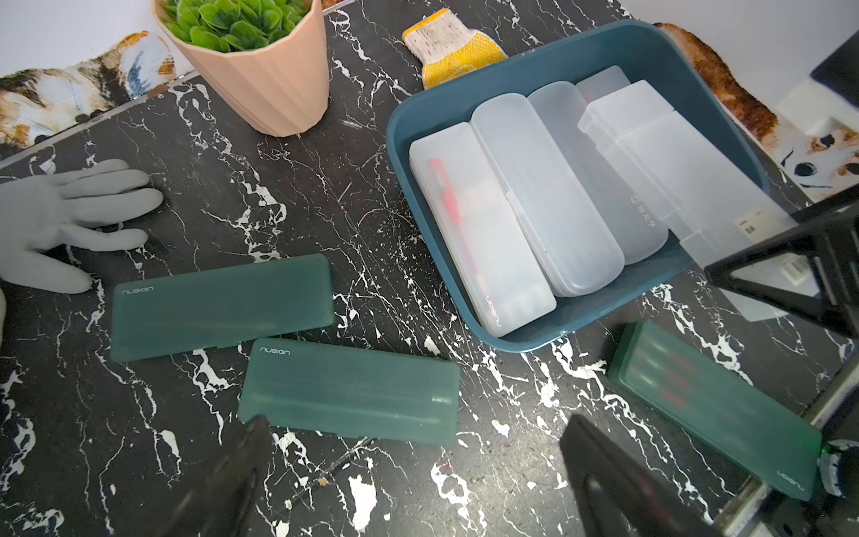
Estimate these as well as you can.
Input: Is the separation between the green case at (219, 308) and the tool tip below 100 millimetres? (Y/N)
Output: N
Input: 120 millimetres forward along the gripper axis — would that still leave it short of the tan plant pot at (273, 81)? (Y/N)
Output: Y
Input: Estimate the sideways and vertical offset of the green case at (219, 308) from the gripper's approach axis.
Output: 188 millimetres left, 75 millimetres down
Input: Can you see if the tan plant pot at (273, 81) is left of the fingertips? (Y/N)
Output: Y
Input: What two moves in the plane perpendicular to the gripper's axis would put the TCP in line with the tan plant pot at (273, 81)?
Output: 129 millimetres left, 102 millimetres up
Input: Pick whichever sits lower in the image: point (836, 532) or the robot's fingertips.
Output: point (836, 532)
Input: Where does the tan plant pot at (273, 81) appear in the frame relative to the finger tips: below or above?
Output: above
